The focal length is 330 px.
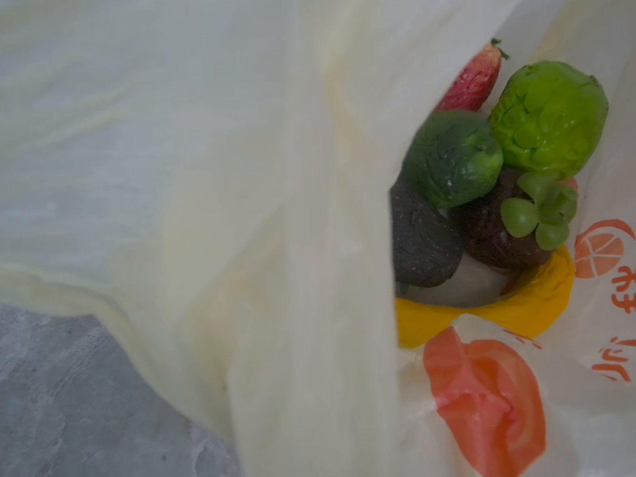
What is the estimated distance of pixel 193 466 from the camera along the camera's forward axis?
18.0 centimetres

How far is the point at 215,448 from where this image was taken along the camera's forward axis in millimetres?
182

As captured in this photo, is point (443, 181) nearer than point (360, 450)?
No

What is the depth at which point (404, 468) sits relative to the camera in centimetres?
10.2

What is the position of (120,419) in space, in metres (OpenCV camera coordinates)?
(-0.099, 0.085, 0.184)

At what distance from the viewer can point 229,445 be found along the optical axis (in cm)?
18.3

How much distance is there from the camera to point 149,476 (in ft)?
0.584

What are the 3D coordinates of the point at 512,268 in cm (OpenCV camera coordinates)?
(11.7, 1.7, 18.7)

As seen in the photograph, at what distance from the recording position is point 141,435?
182mm

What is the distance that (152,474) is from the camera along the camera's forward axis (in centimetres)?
17.8

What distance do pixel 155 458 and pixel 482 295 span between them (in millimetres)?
198

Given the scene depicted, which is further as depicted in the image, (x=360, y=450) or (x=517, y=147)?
(x=517, y=147)

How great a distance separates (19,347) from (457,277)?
0.795ft

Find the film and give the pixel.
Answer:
(194, 128)

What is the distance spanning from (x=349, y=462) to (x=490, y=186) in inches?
6.09

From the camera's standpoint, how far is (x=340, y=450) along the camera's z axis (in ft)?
0.248

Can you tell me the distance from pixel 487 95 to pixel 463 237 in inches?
3.50
